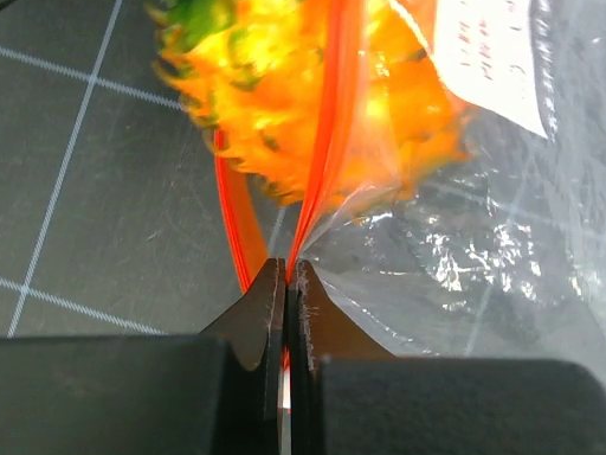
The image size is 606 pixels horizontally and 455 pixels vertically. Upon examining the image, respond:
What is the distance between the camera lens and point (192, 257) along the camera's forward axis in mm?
221

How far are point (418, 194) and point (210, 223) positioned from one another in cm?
10.0

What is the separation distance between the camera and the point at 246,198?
0.700 ft

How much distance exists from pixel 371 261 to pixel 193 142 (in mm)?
102

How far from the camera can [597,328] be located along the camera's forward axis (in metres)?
0.220

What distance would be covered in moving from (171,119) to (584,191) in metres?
0.201

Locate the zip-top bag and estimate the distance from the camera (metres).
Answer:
[484, 243], 0.221 metres

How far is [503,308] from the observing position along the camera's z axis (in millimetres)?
221

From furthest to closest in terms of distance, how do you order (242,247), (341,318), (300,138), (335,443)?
(242,247)
(300,138)
(341,318)
(335,443)

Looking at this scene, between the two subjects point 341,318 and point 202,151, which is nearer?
point 341,318

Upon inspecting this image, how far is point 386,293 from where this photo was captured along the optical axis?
0.223 m

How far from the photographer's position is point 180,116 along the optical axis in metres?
0.221

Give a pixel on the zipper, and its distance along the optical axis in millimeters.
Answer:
[342, 53], 116 millimeters

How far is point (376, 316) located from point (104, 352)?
19.7 centimetres

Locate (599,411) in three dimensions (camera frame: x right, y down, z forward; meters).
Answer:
(0.021, 0.013, 0.033)

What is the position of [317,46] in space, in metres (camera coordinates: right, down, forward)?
(0.004, -0.046, 0.117)

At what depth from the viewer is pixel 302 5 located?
4.48 inches

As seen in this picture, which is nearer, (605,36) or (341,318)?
(341,318)

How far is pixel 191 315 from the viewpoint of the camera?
8.71 inches
